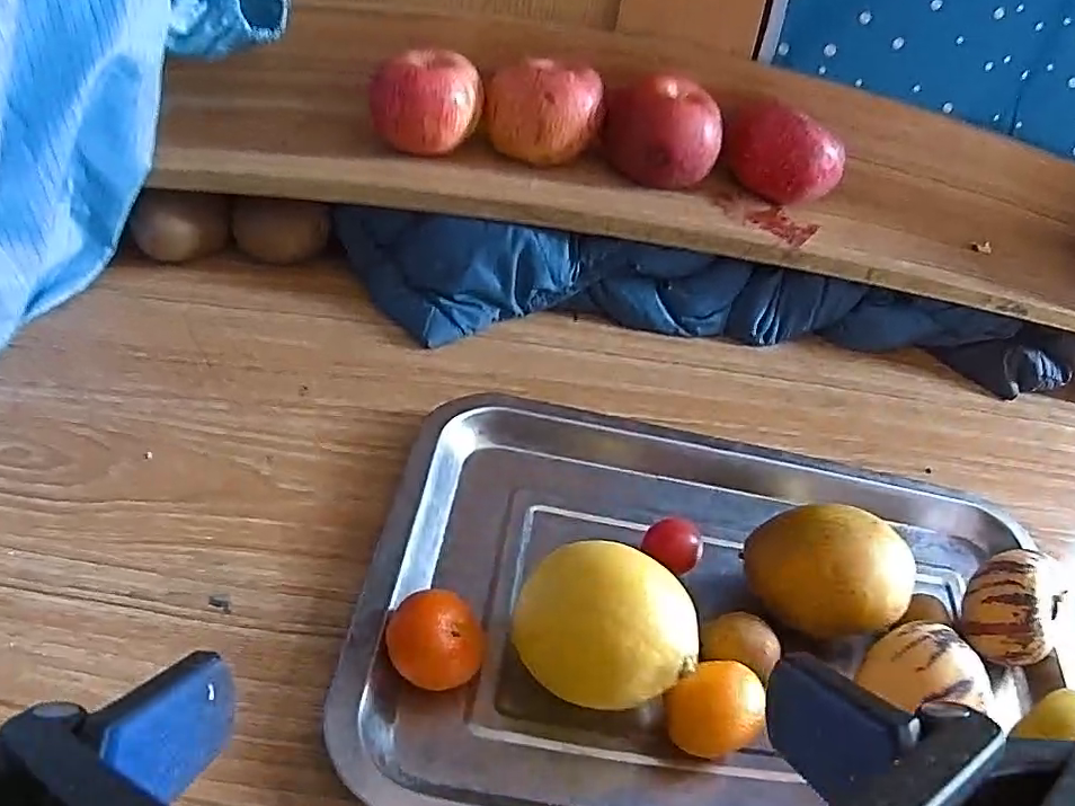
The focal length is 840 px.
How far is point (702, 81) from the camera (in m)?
0.465
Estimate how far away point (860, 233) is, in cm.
45.8
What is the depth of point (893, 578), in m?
0.291
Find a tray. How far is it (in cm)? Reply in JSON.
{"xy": [503, 483], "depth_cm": 36.2}
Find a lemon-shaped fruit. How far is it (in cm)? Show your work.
Pixel: (603, 620)
Opposite edges: (547, 554), (658, 695)
Apparent size = √((658 - 547)² + (695 - 554)²) = 179 px
Physical size ≈ 5.9 cm
Distance from the camera = focal length · physical size / apparent size = 840 · 5.9 / 179 = 27.7 cm
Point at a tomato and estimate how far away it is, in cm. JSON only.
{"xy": [677, 533], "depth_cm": 32.9}
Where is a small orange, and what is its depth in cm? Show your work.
Pixel: (434, 635)
Opposite edges: (406, 598), (462, 683)
Apparent size = √((462 - 406)² + (683 - 598)²) = 102 px
Physical size ≈ 3.4 cm
Distance from the camera = focal length · physical size / apparent size = 840 · 3.4 / 102 = 28.0 cm
